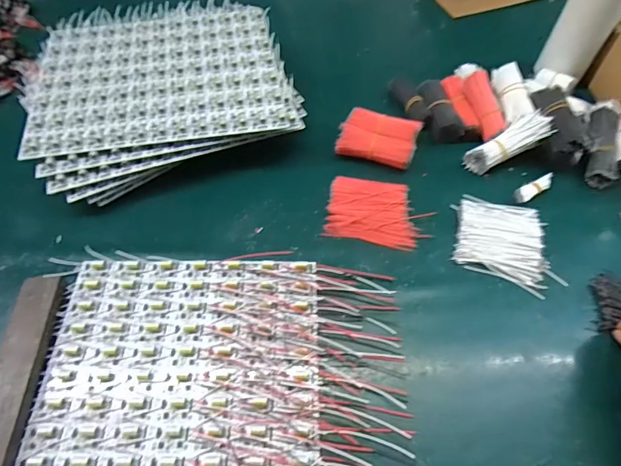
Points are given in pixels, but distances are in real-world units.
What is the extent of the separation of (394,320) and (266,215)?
0.597 ft

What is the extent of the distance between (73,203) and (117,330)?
0.501 ft

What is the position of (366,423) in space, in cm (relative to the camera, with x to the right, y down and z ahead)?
(4.7, 16.1, 34.4)

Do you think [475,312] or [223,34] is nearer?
[475,312]

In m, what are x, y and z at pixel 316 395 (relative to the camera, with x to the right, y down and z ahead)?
(0.005, 0.142, 0.355)

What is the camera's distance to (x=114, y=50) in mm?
524

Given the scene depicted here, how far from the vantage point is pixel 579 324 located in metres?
0.402

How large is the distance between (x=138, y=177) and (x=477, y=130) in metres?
0.416

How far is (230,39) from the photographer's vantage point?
1.783 ft

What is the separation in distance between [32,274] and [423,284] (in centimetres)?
39.6

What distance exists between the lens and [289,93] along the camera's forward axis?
0.502 metres

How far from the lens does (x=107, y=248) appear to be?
16.63 inches

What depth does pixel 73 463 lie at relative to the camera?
1.072 feet

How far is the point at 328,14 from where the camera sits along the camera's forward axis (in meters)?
0.838

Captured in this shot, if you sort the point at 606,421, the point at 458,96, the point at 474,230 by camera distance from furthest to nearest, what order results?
the point at 458,96, the point at 474,230, the point at 606,421

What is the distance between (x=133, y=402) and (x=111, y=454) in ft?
0.133

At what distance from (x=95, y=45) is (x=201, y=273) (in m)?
0.344

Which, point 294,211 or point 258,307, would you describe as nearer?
point 258,307

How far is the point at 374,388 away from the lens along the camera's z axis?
1.184 feet

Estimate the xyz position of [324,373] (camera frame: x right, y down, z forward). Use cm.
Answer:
(1.3, 12.6, 36.7)

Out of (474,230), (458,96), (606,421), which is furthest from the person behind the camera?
(458,96)

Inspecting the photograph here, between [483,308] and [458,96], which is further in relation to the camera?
[458,96]

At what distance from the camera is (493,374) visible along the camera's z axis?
36.8 centimetres
